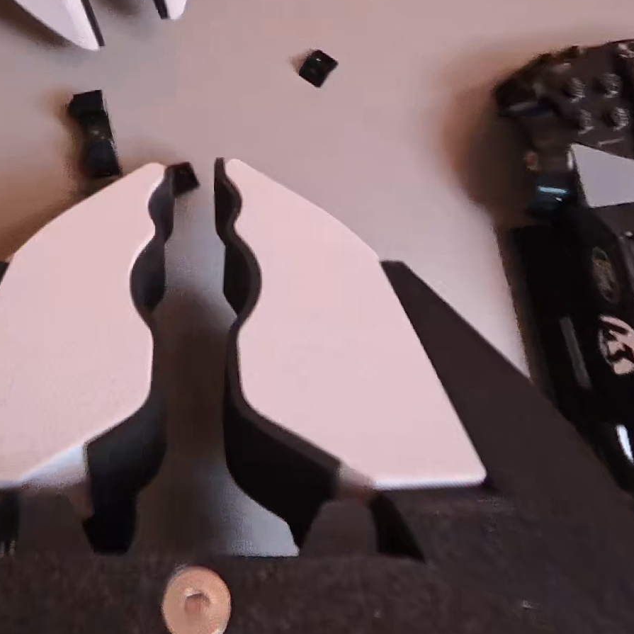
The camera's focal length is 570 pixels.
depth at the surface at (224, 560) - 5.7 centimetres.
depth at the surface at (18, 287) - 8.3 centimetres.
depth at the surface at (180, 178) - 15.1 centimetres.
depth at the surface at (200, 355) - 15.3 centimetres.
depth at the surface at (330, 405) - 7.7 centimetres.
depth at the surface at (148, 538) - 14.9 centimetres.
